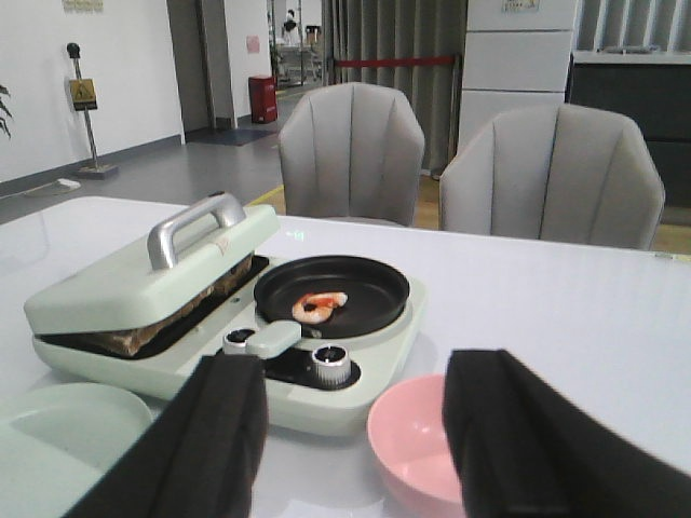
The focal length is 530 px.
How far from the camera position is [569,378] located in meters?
0.545

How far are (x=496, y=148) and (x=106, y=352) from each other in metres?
1.063

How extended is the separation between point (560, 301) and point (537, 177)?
0.680 m

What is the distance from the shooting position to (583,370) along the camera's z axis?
1.832 feet

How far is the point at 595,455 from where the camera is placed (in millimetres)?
71

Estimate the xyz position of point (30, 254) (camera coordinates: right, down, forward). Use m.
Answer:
(-0.499, 0.012, 0.858)

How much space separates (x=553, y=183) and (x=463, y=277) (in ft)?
2.157

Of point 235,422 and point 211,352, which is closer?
point 235,422

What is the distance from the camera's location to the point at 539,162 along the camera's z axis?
51.07 inches

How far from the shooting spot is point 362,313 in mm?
548

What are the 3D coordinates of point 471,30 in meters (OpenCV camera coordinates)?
(0.731, -1.227, 3.042)

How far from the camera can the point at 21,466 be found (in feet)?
1.417

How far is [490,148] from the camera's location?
1302 millimetres

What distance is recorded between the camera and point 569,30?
2834 millimetres

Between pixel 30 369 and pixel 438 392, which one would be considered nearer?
pixel 438 392

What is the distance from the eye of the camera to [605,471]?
6.8 centimetres

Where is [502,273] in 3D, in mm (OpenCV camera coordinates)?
(232, 39, 774)

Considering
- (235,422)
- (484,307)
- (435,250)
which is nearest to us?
(235,422)

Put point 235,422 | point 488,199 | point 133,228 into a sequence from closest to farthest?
point 235,422 < point 133,228 < point 488,199

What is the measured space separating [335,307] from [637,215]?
0.867 meters

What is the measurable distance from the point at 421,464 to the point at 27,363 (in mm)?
439

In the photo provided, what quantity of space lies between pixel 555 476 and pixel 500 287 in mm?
681

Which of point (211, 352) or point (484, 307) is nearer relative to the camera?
point (211, 352)
